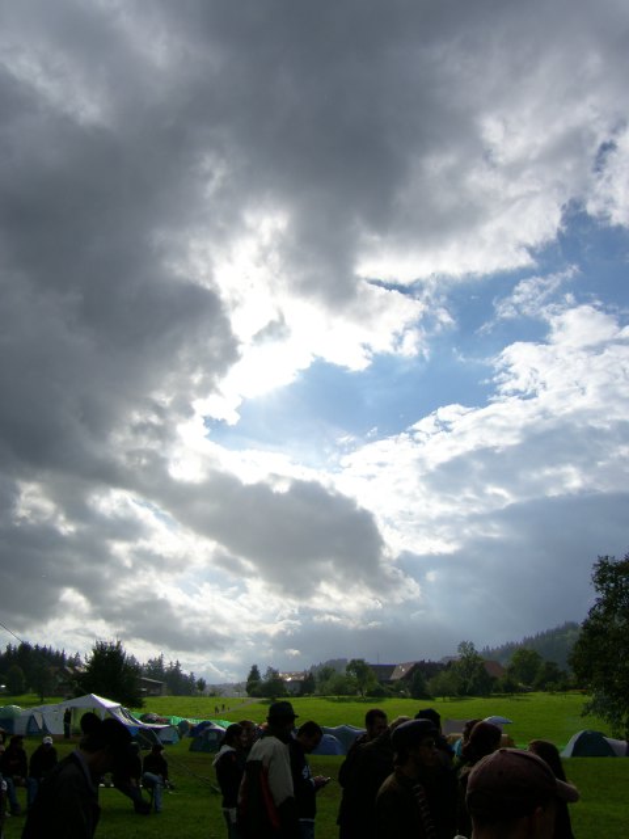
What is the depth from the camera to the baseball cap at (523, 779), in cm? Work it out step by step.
Opposite edges: (469, 811), (571, 784)
Real size across the line of sight ≈ 23.5 cm
Size in the image = √((571 − 469)² + (811 − 784)²) = 106 px
Focal length ≈ 680 px
Distance from the camera = focal length × real size / size in the image = 680 × 23.5 / 106 = 150.8 cm
